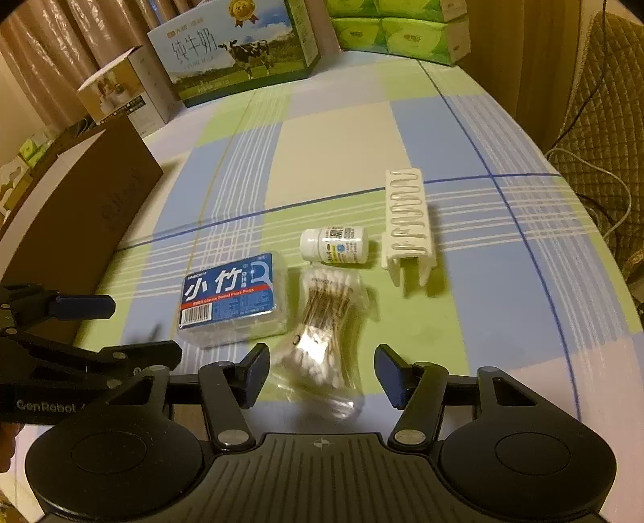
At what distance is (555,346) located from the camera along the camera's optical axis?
0.15 m

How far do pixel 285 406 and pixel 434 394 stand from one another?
12.8cm

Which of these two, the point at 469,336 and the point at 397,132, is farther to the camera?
the point at 397,132

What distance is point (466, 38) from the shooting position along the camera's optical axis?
14.09 inches

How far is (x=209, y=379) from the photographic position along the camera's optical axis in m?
0.08

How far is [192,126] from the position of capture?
1.465 ft

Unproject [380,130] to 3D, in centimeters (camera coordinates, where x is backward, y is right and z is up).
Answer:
(-31.1, 6.9, 17.0)

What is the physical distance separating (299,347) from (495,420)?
0.13 meters

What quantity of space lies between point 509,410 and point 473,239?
180 millimetres

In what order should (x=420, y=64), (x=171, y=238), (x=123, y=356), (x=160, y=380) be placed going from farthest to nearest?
(x=420, y=64) → (x=171, y=238) → (x=123, y=356) → (x=160, y=380)

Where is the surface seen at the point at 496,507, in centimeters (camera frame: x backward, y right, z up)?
(-3.3, 3.0, -3.9)

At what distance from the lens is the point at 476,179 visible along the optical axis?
9.59 inches

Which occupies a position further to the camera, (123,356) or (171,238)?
(171,238)

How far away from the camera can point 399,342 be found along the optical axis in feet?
0.61

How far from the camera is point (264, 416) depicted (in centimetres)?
18.0

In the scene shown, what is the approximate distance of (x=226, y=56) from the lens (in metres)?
0.41

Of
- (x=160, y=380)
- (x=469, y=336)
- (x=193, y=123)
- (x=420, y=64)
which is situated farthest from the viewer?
(x=193, y=123)

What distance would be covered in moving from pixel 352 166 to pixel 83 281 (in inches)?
13.00

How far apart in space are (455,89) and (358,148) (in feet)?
0.66

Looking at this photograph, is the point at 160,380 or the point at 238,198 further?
the point at 238,198

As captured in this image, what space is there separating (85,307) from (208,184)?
0.21m

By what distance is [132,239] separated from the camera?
1.051ft

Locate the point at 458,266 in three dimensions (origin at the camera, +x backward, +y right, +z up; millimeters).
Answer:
(-205, 101, 9)
